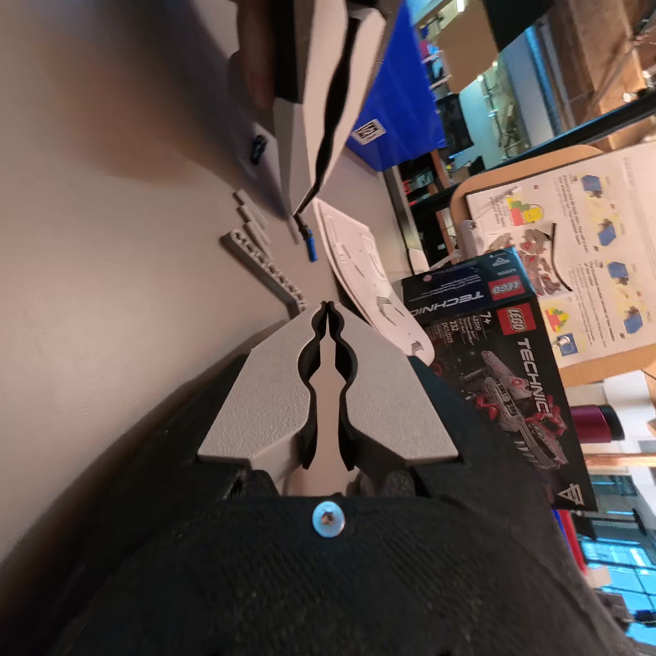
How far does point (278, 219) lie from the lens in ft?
0.586

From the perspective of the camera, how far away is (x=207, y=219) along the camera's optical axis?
0.130 m

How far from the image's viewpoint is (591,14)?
4260 millimetres

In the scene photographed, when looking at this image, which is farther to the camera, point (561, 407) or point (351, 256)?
point (561, 407)

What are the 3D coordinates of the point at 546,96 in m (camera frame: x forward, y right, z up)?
(4.906, 3.888, 4.120)

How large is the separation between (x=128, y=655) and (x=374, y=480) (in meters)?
0.054

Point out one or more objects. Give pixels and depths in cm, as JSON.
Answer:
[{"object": "stand", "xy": [568, 248], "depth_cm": 40.3}, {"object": "grey angled beam", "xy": [262, 262], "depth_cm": 14.6}, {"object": "black pin", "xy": [302, 225], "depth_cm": 19.0}]

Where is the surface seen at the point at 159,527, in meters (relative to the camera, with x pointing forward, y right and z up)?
(0.052, -0.032, -0.037)

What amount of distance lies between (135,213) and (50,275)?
0.123 ft

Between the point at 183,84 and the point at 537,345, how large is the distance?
1.182 ft

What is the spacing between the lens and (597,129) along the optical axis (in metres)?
0.627

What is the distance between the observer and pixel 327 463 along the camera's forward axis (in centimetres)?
15.7

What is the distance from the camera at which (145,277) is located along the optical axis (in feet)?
0.326

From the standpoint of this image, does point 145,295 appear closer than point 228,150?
Yes

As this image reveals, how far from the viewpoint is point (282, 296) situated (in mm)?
159

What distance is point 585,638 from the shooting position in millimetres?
39

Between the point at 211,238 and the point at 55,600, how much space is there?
0.124 metres

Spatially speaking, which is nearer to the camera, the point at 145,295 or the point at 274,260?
the point at 145,295
